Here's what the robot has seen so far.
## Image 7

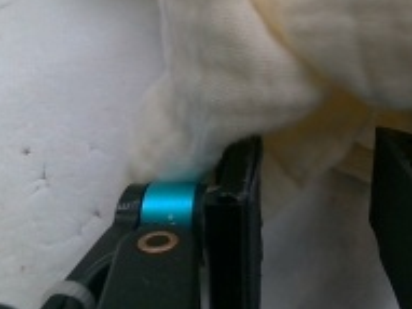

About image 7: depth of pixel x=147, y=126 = 9.7 cm
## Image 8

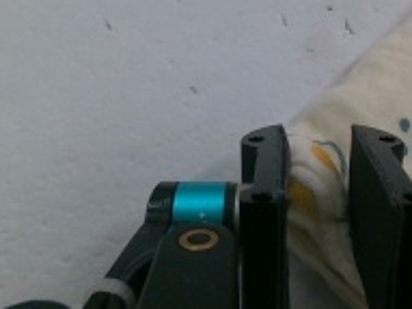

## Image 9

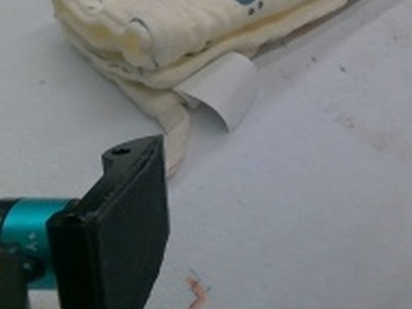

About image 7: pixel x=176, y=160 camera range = 9.2 cm
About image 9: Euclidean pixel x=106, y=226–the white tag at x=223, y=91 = 12.1 cm
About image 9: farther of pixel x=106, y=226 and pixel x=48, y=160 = Pixel x=48, y=160
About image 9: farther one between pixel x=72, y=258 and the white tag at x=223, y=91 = The white tag at x=223, y=91
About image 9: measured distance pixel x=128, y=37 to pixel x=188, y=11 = 2.5 cm
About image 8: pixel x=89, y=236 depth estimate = 10.9 cm
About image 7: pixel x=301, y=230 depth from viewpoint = 11.7 cm
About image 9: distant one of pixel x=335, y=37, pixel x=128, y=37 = Pixel x=335, y=37
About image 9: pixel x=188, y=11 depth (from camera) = 17.7 cm
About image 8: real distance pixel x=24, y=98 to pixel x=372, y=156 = 8.8 cm
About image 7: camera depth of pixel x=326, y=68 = 8.2 cm
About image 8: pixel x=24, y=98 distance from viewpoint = 12.5 cm
